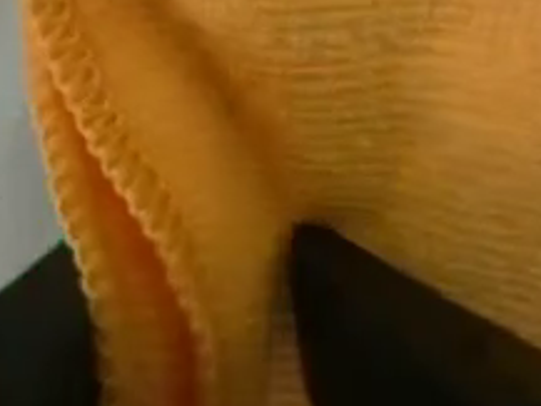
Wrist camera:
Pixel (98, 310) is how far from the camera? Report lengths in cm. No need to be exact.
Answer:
9 cm.
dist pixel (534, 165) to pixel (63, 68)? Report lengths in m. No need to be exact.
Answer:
0.06 m.
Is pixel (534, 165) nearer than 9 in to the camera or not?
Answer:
Yes.
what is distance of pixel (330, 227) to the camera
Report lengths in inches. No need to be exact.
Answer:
4 in.
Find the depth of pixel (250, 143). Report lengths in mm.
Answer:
101 mm.
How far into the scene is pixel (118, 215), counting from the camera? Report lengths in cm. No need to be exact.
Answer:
9 cm.
